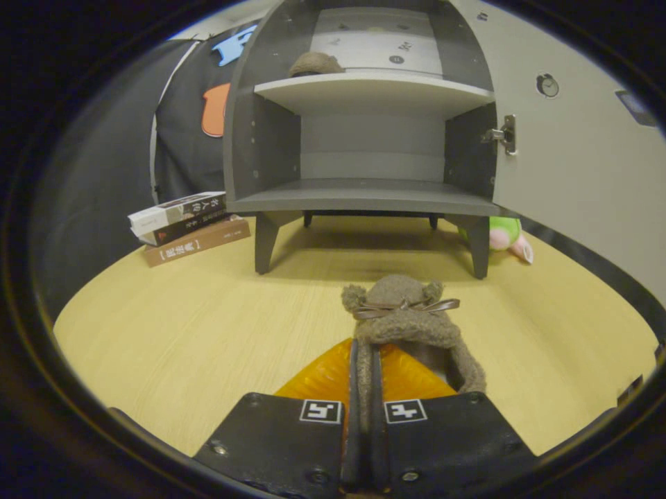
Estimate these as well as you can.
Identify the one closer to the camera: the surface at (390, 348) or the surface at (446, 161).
surface at (390, 348)
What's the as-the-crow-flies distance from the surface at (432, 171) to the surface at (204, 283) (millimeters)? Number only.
527
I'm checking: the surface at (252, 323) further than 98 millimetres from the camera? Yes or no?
Yes
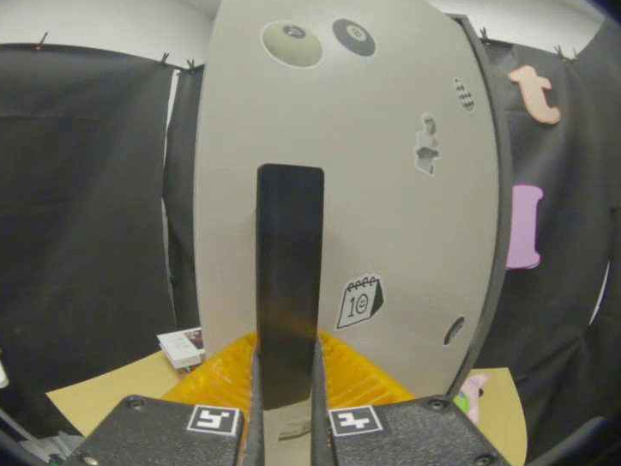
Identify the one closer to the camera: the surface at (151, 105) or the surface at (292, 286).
surface at (292, 286)
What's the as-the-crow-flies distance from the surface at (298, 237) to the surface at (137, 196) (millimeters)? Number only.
1160
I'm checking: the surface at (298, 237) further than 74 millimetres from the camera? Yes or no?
Yes
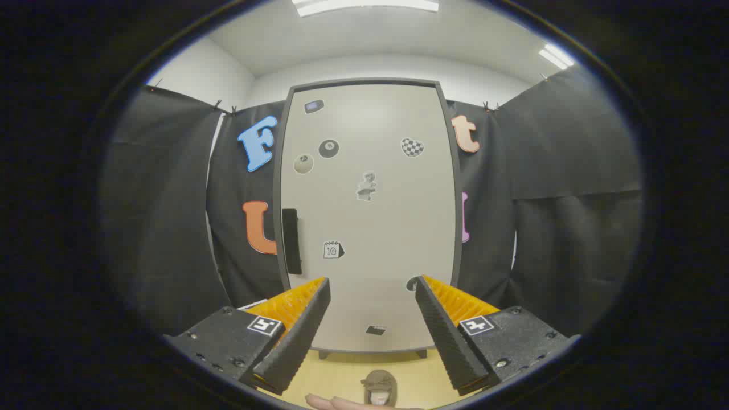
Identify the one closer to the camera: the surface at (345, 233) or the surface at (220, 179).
surface at (345, 233)
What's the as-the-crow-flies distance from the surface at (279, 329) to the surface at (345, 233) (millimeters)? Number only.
307
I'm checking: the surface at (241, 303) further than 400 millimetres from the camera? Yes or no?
Yes
